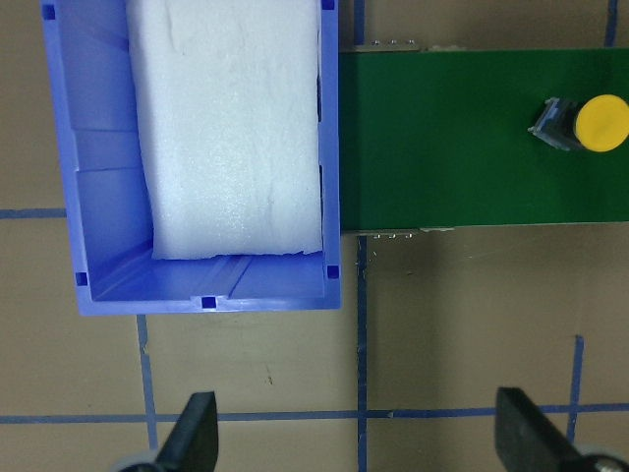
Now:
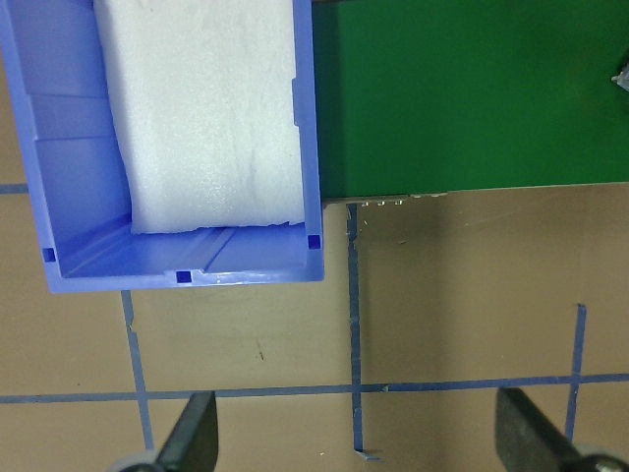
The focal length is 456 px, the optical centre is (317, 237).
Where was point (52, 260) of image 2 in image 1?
[84, 283]
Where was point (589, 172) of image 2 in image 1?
[586, 212]
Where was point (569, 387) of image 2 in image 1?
[568, 416]
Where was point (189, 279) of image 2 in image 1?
[213, 305]
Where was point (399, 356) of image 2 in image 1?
[404, 383]
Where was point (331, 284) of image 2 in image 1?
[341, 312]
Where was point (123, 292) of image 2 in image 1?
[139, 316]
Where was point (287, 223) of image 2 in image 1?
[301, 253]
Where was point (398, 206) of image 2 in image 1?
[407, 238]
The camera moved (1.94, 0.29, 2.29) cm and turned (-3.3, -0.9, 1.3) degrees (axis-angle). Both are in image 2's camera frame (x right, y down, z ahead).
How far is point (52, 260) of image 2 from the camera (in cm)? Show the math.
Same point in image 1: (84, 283)
Lens distortion: small
Corrected for the turn = (84, 283) rotated by (3.3, 0.9, -1.3) degrees = (95, 261)
Shift in x = 95 - 52 = 43 px
Pixels from centre = 95 - 317 = -222 px
Depth = (focal length · move right - pixels from centre · move ahead) / shift = (456 · 1.94 - (-222) · 2.29) / 43 = (884.64 - (-508.38)) / 43 = 1393.02 / 43 = 32.4 cm
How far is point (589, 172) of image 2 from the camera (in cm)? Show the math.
Same point in image 1: (586, 212)
Lens distortion: small
Corrected for the turn = (586, 212) rotated by (3.3, 0.9, -1.3) degrees = (596, 179)
Shift in x = 596 - 589 = 7 px, too small to triangulate
Depth ≈ 37.0 cm
